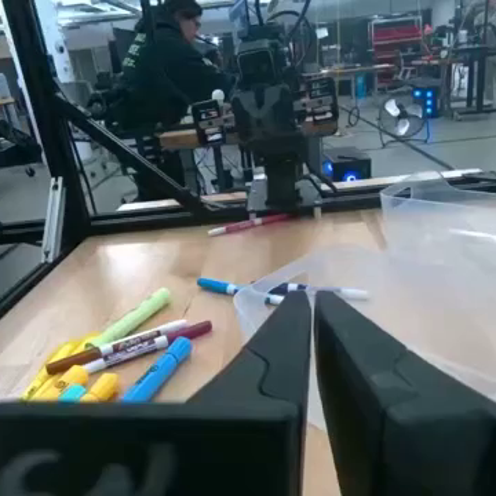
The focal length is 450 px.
Prompt: What would it take, sideways and vertically, for the arm to point at the yellow marker located at (106, 386), in centimetres? No need to be exact.
Response: left 14 and down 18

Prompt: Please estimate the fingertips' distance from the green marker located at (149, 307). Measure in centimetres. No need to be exact.
Response: 41

Prompt: How deep is the yellow marker located at (106, 386) relative to the fingertips, in the gripper's pointing direction, in centimetres? No need to be exact.
Response: 20

